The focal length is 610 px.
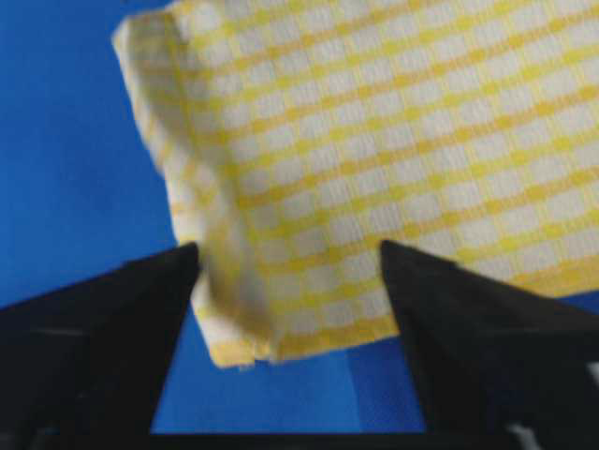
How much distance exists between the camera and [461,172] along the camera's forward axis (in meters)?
0.21

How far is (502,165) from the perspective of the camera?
8.26 inches

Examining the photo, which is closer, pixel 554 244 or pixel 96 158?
pixel 554 244

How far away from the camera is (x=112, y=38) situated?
26.9 cm

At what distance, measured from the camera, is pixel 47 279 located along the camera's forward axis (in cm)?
25.1

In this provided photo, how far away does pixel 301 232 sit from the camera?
0.22m

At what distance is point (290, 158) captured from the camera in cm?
23.1

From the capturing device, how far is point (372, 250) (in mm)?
215

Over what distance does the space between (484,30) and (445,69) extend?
20mm

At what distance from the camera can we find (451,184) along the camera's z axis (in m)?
0.21

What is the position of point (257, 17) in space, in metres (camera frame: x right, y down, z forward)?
(-0.015, -0.088, 0.247)

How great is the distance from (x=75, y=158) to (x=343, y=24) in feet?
0.41

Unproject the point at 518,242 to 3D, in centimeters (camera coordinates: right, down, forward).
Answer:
(7.4, 0.3, 20.3)

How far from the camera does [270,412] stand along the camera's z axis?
0.708 feet

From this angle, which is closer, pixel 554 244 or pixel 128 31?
pixel 554 244

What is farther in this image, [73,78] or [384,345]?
[73,78]

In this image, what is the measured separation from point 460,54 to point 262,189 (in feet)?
0.29

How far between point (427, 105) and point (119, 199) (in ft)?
0.42

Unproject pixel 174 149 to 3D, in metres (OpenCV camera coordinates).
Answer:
(-0.047, -0.033, 0.237)

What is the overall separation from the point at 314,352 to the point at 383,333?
2.5cm
